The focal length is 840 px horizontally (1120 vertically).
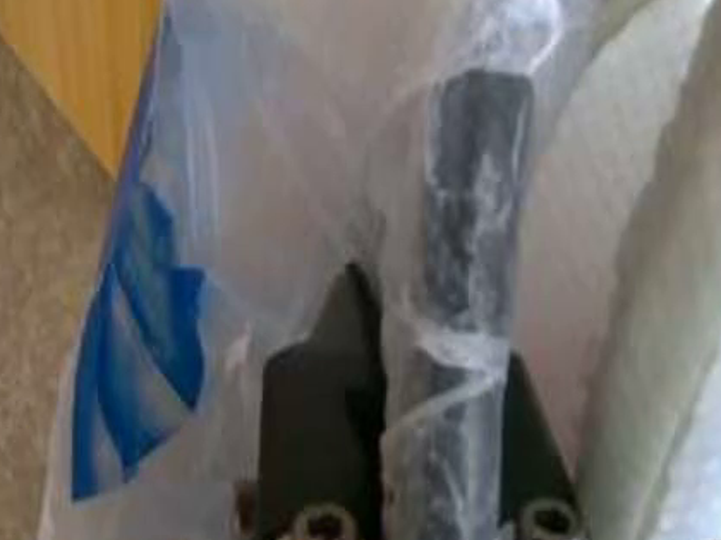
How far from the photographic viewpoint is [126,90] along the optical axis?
37.1 cm

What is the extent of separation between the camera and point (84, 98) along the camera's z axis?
40.7 centimetres

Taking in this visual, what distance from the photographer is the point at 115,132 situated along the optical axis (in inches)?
15.75

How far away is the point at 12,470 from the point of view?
0.361 meters

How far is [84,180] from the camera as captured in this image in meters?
0.424

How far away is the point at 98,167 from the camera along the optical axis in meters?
0.429
